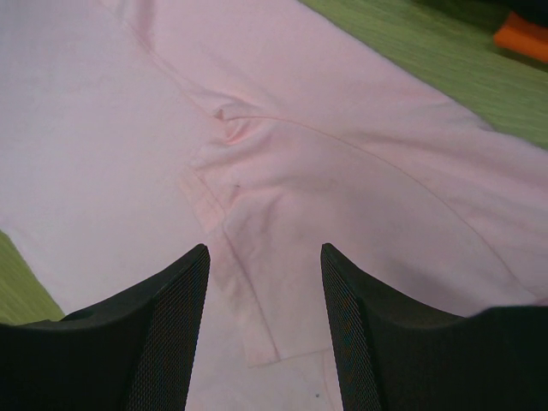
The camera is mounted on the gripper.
how far apart the surface at (442, 85) and the surface at (334, 215)
Roughly is fine. 10 cm
In this picture, how far from the camera is the surface at (134, 380)? Roughly is fine. 7 cm
Which is closer to where the photo was taken from, the surface at (247, 114) or the surface at (54, 68)? the surface at (247, 114)
Let me know how far beyond the surface at (137, 342) the surface at (334, 215) sits along the viewing direction. Roughly is fine. 15 cm
Need depth of the surface at (442, 85) from the camera. Roughly is fine. 20 cm
Estimate how far from the lens the surface at (318, 164) is. Roughly is fine. 22 cm
